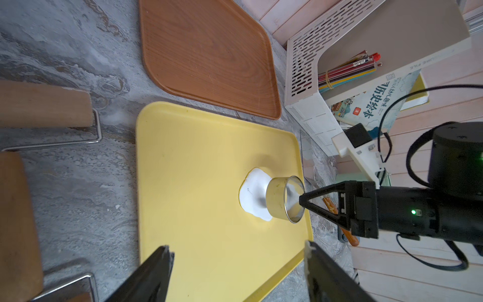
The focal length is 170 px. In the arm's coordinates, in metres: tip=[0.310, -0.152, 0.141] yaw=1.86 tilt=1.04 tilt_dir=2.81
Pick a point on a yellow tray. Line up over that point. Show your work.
Yellow tray: pixel (199, 161)
Spot straight below the gripper: (156, 232)
Error right in the picture ≈ 0.045 m
Error up in the picture ≈ 0.081 m
Picture right, in the arm's axes = (cos(yaw), sin(yaw)) = (cos(1.86), sin(1.86)) = (-0.285, 0.958)
Picture up, in the arm's axes = (-sin(yaw), cos(yaw)) = (-0.958, -0.285)
Move = error right × picture right + error up × picture up = 0.045 × (-0.285, 0.958) + 0.081 × (-0.958, -0.285) = (-0.090, 0.020) m
New position = tip + move = (0.310, -0.152) + (-0.090, 0.020) = (0.220, -0.132) m
Length of the move = √((-0.090)² + 0.020²) = 0.092 m
Lined up before moving (within 0.02 m)? 0.092 ≥ 0.02, so no
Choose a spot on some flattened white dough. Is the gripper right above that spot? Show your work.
Flattened white dough: pixel (252, 193)
Spot straight below the gripper: (156, 232)
Error right in the picture ≈ 0.154 m
Error up in the picture ≈ 0.049 m
Picture right, in the arm's axes = (cos(yaw), sin(yaw)) = (cos(1.86), sin(1.86)) = (-0.285, 0.958)
Picture up, in the arm's axes = (-sin(yaw), cos(yaw)) = (-0.958, -0.285)
Move = error right × picture right + error up × picture up = 0.154 × (-0.285, 0.958) + 0.049 × (-0.958, -0.285) = (-0.091, 0.134) m
New position = tip + move = (0.310, -0.152) + (-0.091, 0.134) = (0.219, -0.018) m
Length of the move = √((-0.091)² + 0.134²) = 0.162 m
Lined up (within 0.02 m)? 0.162 ≥ 0.02, so no
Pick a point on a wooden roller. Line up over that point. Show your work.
Wooden roller: pixel (44, 104)
Spot straight below the gripper: (156, 232)
Error right in the picture ≈ -0.100 m
Error up in the picture ≈ 0.089 m
Picture right, in the arm's axes = (cos(yaw), sin(yaw)) = (cos(1.86), sin(1.86)) = (-0.285, 0.958)
Picture up, in the arm's axes = (-sin(yaw), cos(yaw)) = (-0.958, -0.285)
Move = error right × picture right + error up × picture up = -0.100 × (-0.285, 0.958) + 0.089 × (-0.958, -0.285) = (-0.057, -0.121) m
New position = tip + move = (0.310, -0.152) + (-0.057, -0.121) = (0.253, -0.273) m
Length of the move = √((-0.057)² + (-0.121)²) = 0.134 m
Lined up before moving (within 0.02 m)? 0.134 ≥ 0.02, so no
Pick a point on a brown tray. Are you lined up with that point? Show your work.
Brown tray: pixel (209, 52)
Spot straight below the gripper: (156, 232)
Error right in the picture ≈ 0.046 m
Error up in the picture ≈ 0.257 m
Picture right, in the arm's axes = (cos(yaw), sin(yaw)) = (cos(1.86), sin(1.86)) = (-0.285, 0.958)
Picture up, in the arm's axes = (-sin(yaw), cos(yaw)) = (-0.958, -0.285)
Move = error right × picture right + error up × picture up = 0.046 × (-0.285, 0.958) + 0.257 × (-0.958, -0.285) = (-0.259, -0.029) m
New position = tip + move = (0.310, -0.152) + (-0.259, -0.029) = (0.051, -0.181) m
Length of the move = √((-0.259)² + (-0.029)²) = 0.261 m
Lined up (within 0.02 m)? 0.261 ≥ 0.02, so no
